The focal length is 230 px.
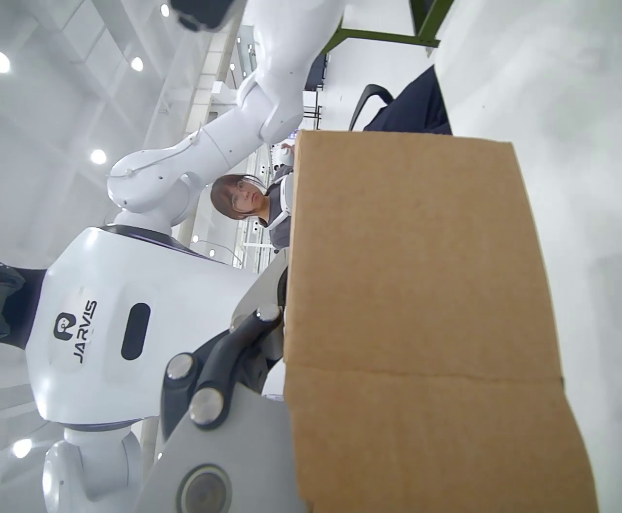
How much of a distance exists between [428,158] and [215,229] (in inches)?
213.07

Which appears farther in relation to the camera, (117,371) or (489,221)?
(117,371)

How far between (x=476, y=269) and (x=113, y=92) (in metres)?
5.465

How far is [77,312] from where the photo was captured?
0.257 metres

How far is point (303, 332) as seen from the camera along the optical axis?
0.181 ft

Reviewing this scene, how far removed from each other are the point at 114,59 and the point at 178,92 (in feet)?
4.299

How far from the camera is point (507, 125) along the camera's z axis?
24.5cm

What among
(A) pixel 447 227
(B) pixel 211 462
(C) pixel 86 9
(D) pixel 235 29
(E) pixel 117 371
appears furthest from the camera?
(D) pixel 235 29

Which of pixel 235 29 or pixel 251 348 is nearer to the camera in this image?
pixel 251 348

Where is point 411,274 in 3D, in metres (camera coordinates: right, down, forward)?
(0.029, 0.009, 0.061)

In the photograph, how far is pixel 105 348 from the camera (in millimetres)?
257

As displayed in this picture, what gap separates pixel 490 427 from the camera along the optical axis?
45 millimetres

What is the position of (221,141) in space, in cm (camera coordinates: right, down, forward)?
(-13.4, -16.3, 37.5)

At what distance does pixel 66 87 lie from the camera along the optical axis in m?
3.142

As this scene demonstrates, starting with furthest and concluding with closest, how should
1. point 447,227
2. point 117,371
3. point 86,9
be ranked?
point 86,9, point 117,371, point 447,227

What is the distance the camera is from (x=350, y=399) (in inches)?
1.90

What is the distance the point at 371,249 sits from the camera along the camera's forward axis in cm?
6.5

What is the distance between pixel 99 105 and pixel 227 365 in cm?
534.0

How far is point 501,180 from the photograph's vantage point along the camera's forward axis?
73 millimetres

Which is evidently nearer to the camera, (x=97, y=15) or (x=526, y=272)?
(x=526, y=272)

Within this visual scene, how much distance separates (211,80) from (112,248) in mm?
6246

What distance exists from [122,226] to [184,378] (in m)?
0.393

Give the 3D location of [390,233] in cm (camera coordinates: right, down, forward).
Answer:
(2.5, -0.2, 6.7)
